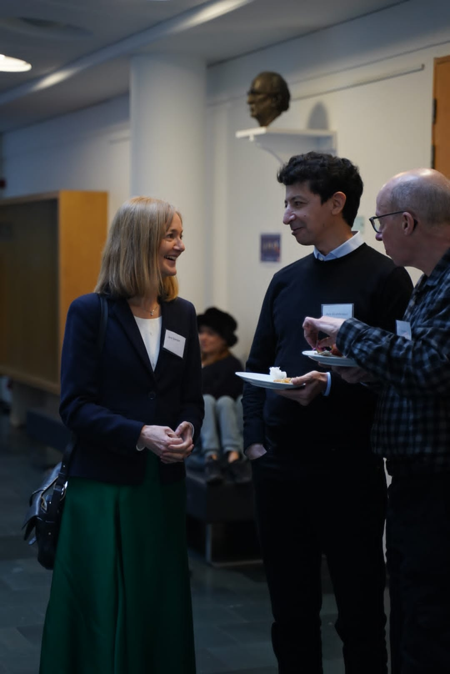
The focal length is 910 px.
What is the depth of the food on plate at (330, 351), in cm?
241.4
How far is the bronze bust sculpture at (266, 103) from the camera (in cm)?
520.7
